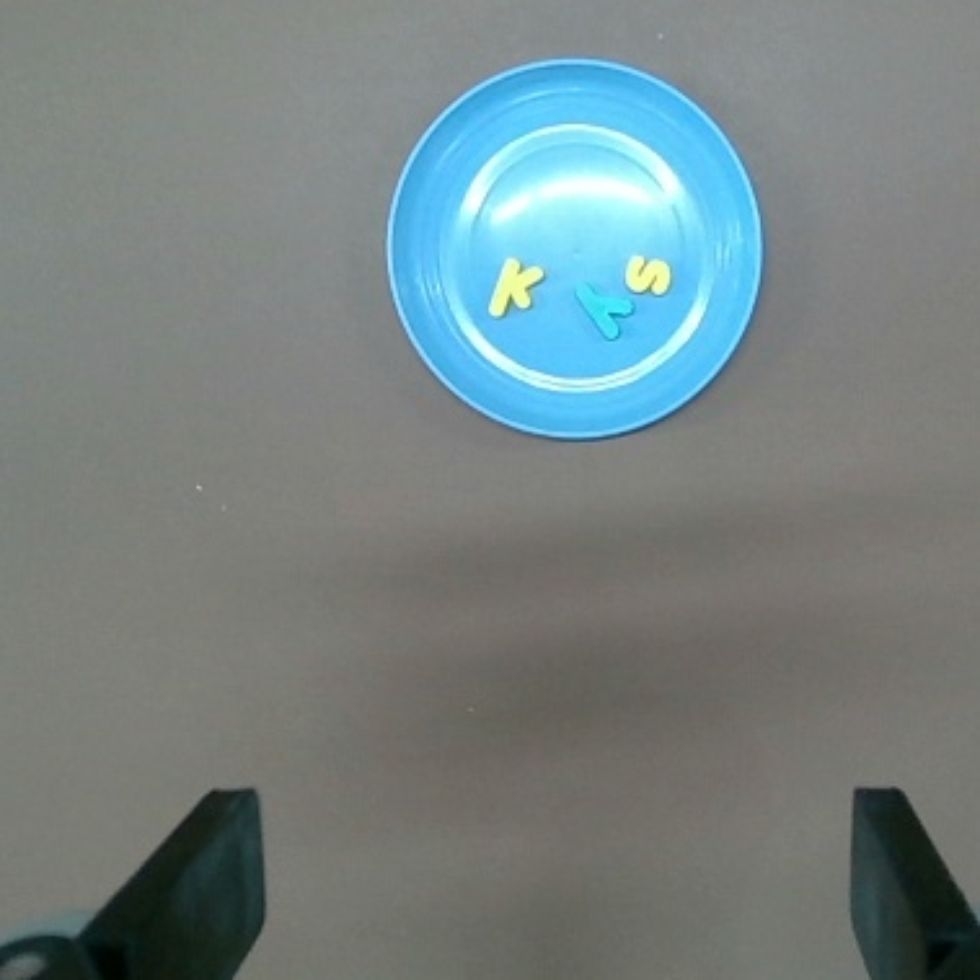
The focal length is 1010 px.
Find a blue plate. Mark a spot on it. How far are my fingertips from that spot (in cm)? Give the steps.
Where the fingertips would meet: at (560, 811), depth ≈ 16.4 cm
Blue plate: at (572, 239), depth ≈ 54.6 cm
Forward = object depth − fingertip depth = 54.6 − 16.4 = 38.2 cm
Right of the fingertips ≈ -1.7 cm
Down from the fingertips ≈ -16.8 cm
Straight-line distance = √(forward² + right² + down²) = √(38.2² + (-1.7)² + (-16.8)²) = 41.8 cm
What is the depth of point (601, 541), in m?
0.573
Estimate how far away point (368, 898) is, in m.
0.601
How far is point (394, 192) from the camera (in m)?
0.547
